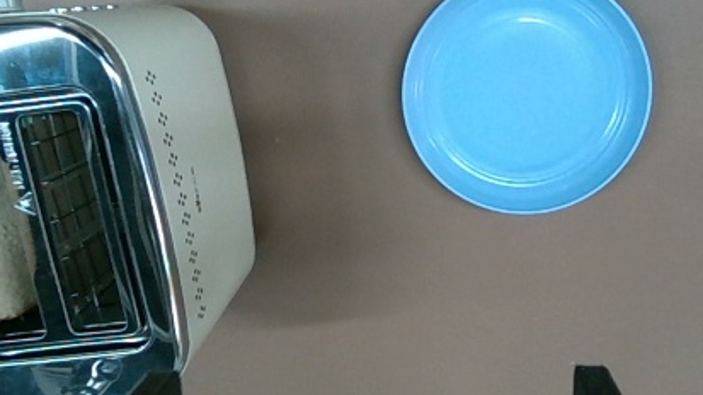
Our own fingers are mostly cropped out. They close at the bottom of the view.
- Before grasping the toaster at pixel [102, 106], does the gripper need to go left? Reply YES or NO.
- YES
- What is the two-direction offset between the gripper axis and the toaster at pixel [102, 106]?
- left by 6.8 in / up by 2.3 in
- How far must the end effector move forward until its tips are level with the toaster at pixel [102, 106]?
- ~8.4 in
